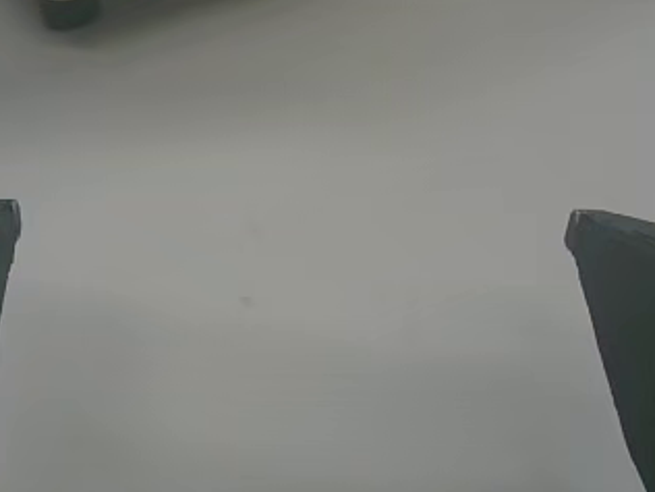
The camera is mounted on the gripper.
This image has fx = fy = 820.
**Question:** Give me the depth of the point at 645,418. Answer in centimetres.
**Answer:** 8.9 centimetres

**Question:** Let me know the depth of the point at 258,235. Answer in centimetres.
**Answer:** 16.7 centimetres

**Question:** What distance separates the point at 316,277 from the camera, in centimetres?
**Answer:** 15.8 centimetres

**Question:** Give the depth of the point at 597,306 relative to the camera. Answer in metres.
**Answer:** 0.100 metres

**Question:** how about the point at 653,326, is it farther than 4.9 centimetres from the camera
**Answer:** yes

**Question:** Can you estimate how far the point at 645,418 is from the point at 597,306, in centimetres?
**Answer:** 1.6 centimetres

